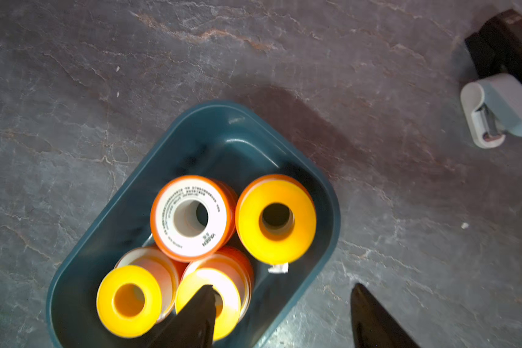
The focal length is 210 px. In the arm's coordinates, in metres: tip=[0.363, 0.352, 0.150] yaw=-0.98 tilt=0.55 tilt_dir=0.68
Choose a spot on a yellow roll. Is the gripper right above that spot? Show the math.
Yellow roll: at (278, 245)
Going straight down, the gripper lands at: (285, 260)
Offset right in the image: about -0.006 m
Offset up in the image: about 0.010 m
Image right, in the arm's axes = (cos(yaw), sin(yaw)) = (cos(-0.98), sin(-0.98)) = (0.557, -0.830)
Image up, in the arm's axes = (-sin(yaw), cos(yaw)) = (0.830, 0.557)
Move = offset right * image right + offset up * image up = -0.006 * (0.557, -0.830) + 0.010 * (0.830, 0.557) = (0.005, 0.011) m
New position = tip + move = (0.363, 0.352) + (0.005, 0.011) = (0.368, 0.363) m
Distance to move = sqrt(0.005^2 + 0.011^2) = 0.012 m
Lined up (within 0.02 m)? 0.012 < 0.02, so yes
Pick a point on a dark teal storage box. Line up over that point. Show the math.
Dark teal storage box: at (219, 143)
Going straight down, the gripper lands at: (285, 260)
Offset right in the image: about -0.077 m
Offset up in the image: about 0.100 m
Image right, in the arm's axes = (cos(yaw), sin(yaw)) = (cos(-0.98), sin(-0.98)) = (0.557, -0.830)
Image up, in the arm's axes = (-sin(yaw), cos(yaw)) = (0.830, 0.557)
Move = offset right * image right + offset up * image up = -0.077 * (0.557, -0.830) + 0.100 * (0.830, 0.557) = (0.040, 0.120) m
New position = tip + move = (0.363, 0.352) + (0.040, 0.120) = (0.403, 0.472) m
Distance to move = sqrt(0.040^2 + 0.120^2) = 0.126 m
Lined up before the move (within 0.02 m)? 0.126 >= 0.02, so no
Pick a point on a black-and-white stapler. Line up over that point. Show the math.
Black-and-white stapler: at (501, 115)
Going straight down, the gripper lands at: (285, 260)
Offset right in the image: about 0.198 m
Offset up in the image: about 0.114 m
Image right, in the arm's axes = (cos(yaw), sin(yaw)) = (cos(-0.98), sin(-0.98)) = (0.557, -0.830)
Image up, in the arm's axes = (-sin(yaw), cos(yaw)) = (0.830, 0.557)
Move = offset right * image right + offset up * image up = 0.198 * (0.557, -0.830) + 0.114 * (0.830, 0.557) = (0.205, -0.101) m
New position = tip + move = (0.363, 0.352) + (0.205, -0.101) = (0.568, 0.251) m
Distance to move = sqrt(0.205^2 + (-0.101)^2) = 0.229 m
Lined up before the move (within 0.02 m)? 0.229 >= 0.02, so no
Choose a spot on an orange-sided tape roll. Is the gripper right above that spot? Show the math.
Orange-sided tape roll: at (188, 240)
Going straight down, the gripper lands at: (285, 260)
Offset right in the image: about -0.085 m
Offset up in the image: about 0.008 m
Image right, in the arm's axes = (cos(yaw), sin(yaw)) = (cos(-0.98), sin(-0.98)) = (0.557, -0.830)
Image up, in the arm's axes = (-sin(yaw), cos(yaw)) = (0.830, 0.557)
Move = offset right * image right + offset up * image up = -0.085 * (0.557, -0.830) + 0.008 * (0.830, 0.557) = (-0.041, 0.075) m
New position = tip + move = (0.363, 0.352) + (-0.041, 0.075) = (0.322, 0.427) m
Distance to move = sqrt((-0.041)^2 + 0.075^2) = 0.085 m
Lined up (within 0.02 m)? 0.085 >= 0.02, so no
